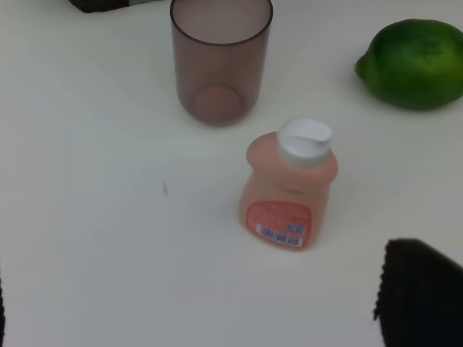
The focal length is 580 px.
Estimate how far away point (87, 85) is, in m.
0.49
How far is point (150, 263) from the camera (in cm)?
39.1
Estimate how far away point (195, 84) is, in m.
0.42
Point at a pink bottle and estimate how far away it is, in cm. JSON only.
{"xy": [289, 188], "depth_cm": 33.1}
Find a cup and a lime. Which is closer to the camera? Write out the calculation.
Cup: pixel (221, 48), depth ≈ 37.3 cm
Lime: pixel (420, 64), depth ≈ 42.1 cm
Depths: 37.3 < 42.1
Closer to the camera: cup
